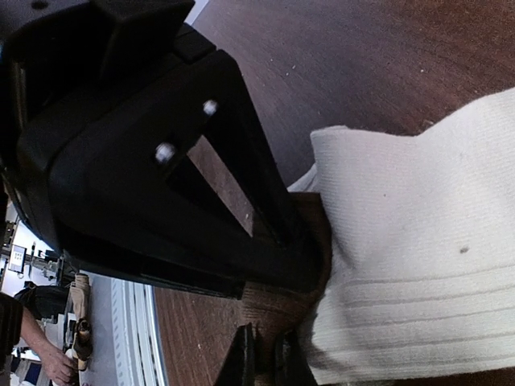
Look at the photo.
Give the depth of the ribbed cream-white fabric sock at x=417, y=305 relative to the camera. Use inches.
Answer:
2 inches
Does aligning the hand with the ribbed cream-white fabric sock at x=417, y=305 involve moving right?
Answer:
yes
